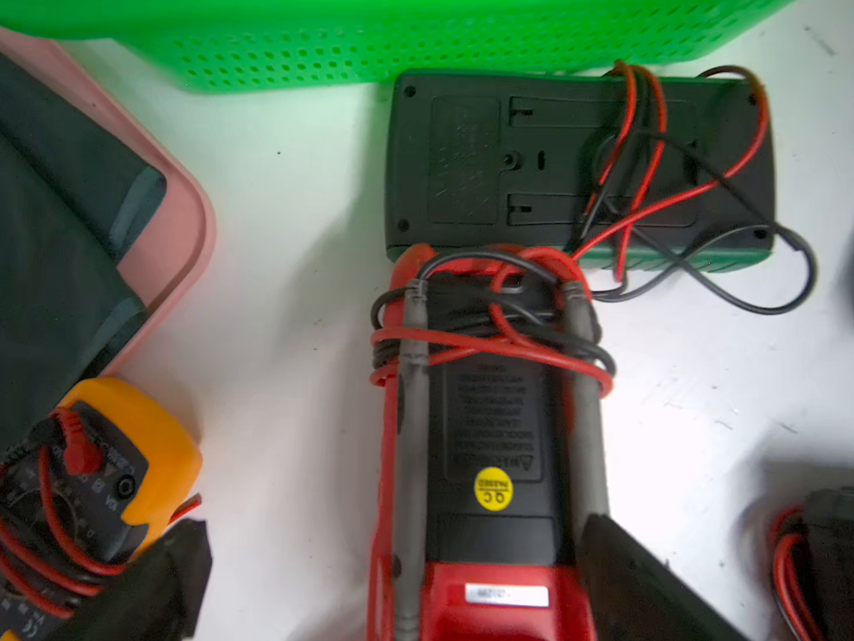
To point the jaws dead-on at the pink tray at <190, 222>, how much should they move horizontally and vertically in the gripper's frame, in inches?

left by 4.1 in; up by 1.4 in

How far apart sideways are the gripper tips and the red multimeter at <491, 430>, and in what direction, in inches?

right by 1.2 in

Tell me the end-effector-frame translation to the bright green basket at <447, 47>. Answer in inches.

right by 0.9 in; up by 4.2 in; forward by 5.5 in

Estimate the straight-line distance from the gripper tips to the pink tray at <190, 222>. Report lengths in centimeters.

about 17.6 cm

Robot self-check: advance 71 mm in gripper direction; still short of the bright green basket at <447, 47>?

yep

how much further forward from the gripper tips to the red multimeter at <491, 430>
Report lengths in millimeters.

about 32 mm

